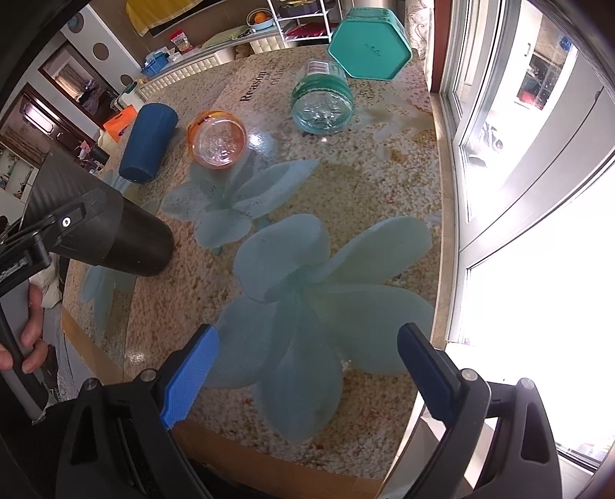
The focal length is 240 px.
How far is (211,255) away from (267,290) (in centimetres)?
7.1

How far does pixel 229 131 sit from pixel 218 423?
11.38 inches

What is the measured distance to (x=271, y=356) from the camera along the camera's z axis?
0.592ft

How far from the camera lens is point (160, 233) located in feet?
0.675

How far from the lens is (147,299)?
22.3 centimetres

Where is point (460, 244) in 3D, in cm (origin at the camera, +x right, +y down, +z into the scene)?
(63.5, -6.6, 83.9)

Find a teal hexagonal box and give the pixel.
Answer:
[369,44]

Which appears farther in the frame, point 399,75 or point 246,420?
point 399,75

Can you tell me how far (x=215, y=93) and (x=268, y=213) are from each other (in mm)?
285

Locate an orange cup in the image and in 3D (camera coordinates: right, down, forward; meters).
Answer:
(217, 139), at (-0.093, -0.123, 0.205)

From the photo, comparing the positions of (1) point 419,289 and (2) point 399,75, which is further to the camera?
(2) point 399,75

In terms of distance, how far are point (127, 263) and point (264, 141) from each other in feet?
0.643

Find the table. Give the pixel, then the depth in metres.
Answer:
(384, 184), 0.198 metres

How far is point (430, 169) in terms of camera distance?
193mm

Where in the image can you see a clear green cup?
[322, 104]

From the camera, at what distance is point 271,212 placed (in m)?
0.215

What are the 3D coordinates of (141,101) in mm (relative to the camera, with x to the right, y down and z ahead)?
(-1933, -1835, 1728)

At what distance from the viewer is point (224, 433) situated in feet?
0.551

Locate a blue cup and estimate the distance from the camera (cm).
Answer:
(148, 144), 24.8 cm

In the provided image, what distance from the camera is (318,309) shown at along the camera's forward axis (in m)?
0.183

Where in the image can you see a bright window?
(538, 192)

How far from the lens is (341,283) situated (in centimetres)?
18.4

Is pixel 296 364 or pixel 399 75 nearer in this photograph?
pixel 296 364
